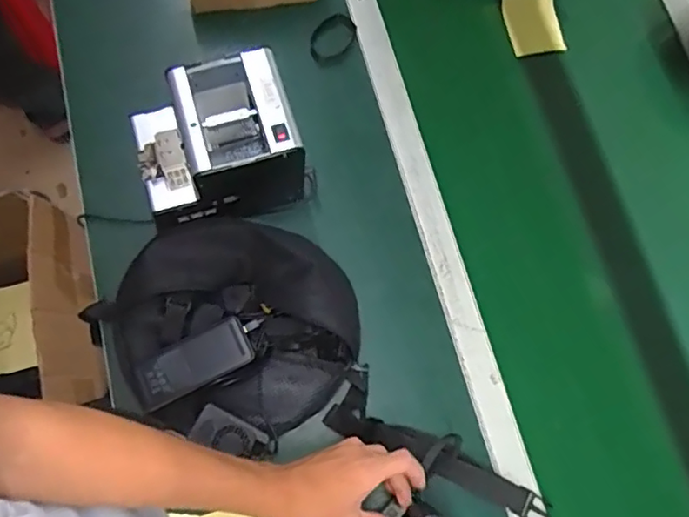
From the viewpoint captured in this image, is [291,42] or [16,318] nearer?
[291,42]

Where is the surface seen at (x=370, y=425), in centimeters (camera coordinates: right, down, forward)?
(2.8, 18.3, 64.2)

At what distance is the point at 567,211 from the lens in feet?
2.780

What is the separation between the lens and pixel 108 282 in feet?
2.387

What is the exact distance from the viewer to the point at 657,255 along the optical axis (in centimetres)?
93.6

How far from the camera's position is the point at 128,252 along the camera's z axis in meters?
0.713

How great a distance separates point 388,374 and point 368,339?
1.82 inches

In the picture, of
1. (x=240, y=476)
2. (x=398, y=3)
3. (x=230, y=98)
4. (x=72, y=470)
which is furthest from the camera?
(x=398, y=3)

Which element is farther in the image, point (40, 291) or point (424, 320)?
point (40, 291)

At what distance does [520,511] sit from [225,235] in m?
0.440

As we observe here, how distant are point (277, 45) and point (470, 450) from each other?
560 millimetres

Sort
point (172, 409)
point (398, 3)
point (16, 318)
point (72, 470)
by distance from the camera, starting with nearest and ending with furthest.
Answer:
point (72, 470)
point (172, 409)
point (398, 3)
point (16, 318)

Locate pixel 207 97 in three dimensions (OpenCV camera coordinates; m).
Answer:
(-0.156, -0.183, 0.654)

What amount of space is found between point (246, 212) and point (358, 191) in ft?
0.493

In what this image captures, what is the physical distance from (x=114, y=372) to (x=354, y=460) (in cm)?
31.6

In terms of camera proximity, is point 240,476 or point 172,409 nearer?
point 240,476

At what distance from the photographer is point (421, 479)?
55.8 centimetres

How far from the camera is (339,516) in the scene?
499 mm

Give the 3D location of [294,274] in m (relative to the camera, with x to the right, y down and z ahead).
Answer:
(-0.056, 0.018, 0.649)

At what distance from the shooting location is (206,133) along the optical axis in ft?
2.092

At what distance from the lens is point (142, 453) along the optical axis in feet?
1.428

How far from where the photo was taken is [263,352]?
662mm

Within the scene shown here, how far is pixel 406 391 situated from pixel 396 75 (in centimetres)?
40.2
